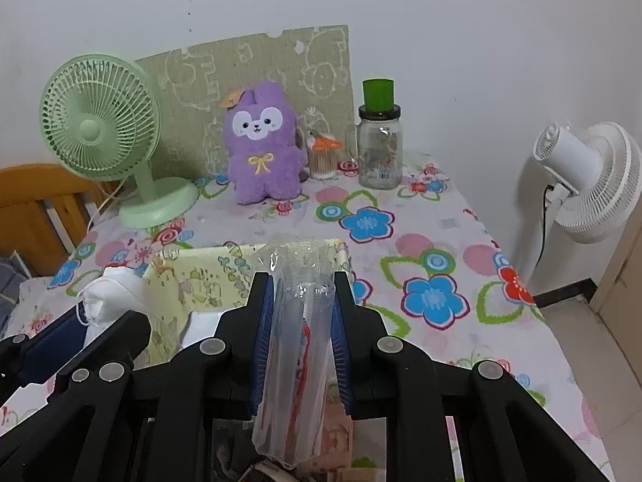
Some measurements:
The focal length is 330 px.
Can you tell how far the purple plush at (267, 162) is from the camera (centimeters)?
It's roughly 56.3 cm from the lens.

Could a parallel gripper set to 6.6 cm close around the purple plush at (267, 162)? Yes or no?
No.

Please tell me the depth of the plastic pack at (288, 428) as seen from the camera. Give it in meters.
Somewhere near 0.105 m.

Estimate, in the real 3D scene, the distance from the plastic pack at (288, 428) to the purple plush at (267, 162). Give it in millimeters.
485 mm or so.

